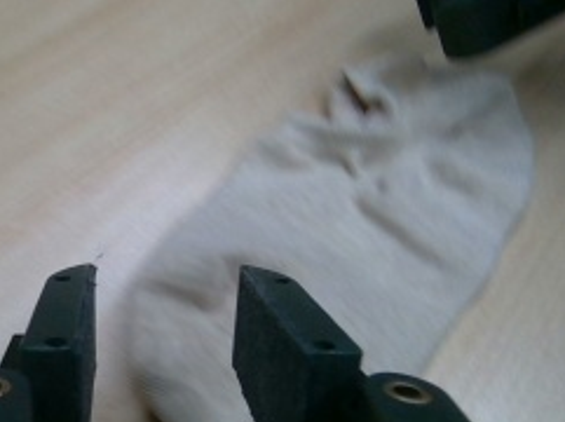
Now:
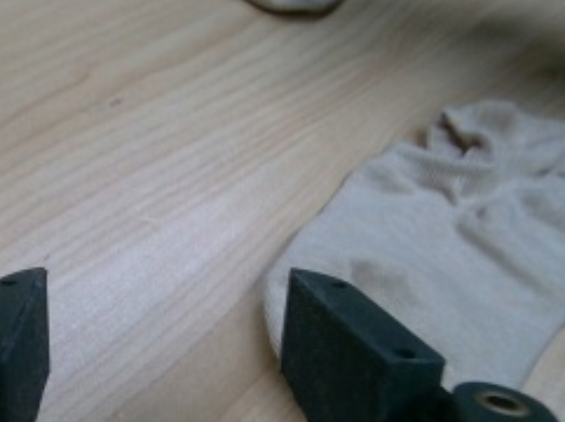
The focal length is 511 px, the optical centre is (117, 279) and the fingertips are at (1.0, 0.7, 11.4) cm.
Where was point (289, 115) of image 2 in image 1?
[184, 93]
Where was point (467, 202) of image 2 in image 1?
[368, 174]
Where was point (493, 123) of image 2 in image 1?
[396, 79]
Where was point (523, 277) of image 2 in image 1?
[426, 254]
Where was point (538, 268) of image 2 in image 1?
[441, 242]
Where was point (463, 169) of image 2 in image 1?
[359, 139]
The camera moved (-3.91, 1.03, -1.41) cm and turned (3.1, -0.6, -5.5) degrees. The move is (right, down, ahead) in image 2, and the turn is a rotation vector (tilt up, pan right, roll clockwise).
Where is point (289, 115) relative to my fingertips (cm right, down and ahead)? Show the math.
Same point in image 1: (184, 93)
Lens distortion: small
Corrected for the turn = (184, 93) rotated by (-3.1, 0.6, 5.5) degrees = (204, 131)
Disparity in x = 204 - 289 = -85 px
Pixels from centre = 204 - 117 = 87 px
Depth = (focal length · move right - pixels from centre · move ahead) / disparity = (511 · (-3.91) - 87 · (-1.41)) / (-85) = (-1998.01 - (-122.67)) / (-85) = -1875.34 / (-85) = 22.1 cm
Right of the camera = (x - centre x) · depth / focal length = (289 - 117) · 22.1 / 511 = 7.4 cm
Down from the camera = (y - centre y) · depth / focal length = (115 - 279) · 22.1 / 511 = -7.1 cm
Offset = (right, down, depth) - fingertips = (7.4, -7.1, 22.1) - (1.0, 0.7, 11.4) = (6.4, -7.8, 10.7) cm
Would closing now pinch that exact spot? no
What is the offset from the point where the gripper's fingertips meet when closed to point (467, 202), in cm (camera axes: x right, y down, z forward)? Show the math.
Same point in image 1: (368, 174)
Lens distortion: small
Corrected for the turn = (368, 174) rotated by (-3.1, 0.6, 5.5) degrees = (380, 227)
Disparity in x = 380 - 467 = -87 px
Pixels from centre = 380 - 117 = 263 px
Depth = (focal length · move right - pixels from centre · move ahead) / disparity = (511 · (-3.91) - 263 · (-1.41)) / (-87) = (-1998.01 - (-370.83)) / (-87) = -1627.18 / (-87) = 18.7 cm
Right of the camera ≈ 13.0 cm
Down from the camera ≈ -2.8 cm
Offset = (right, down, depth) - fingertips = (13.0, -2.8, 18.7) - (1.0, 0.7, 11.4) = (12.0, -3.5, 7.3) cm
Would closing now pinch that exact spot? no
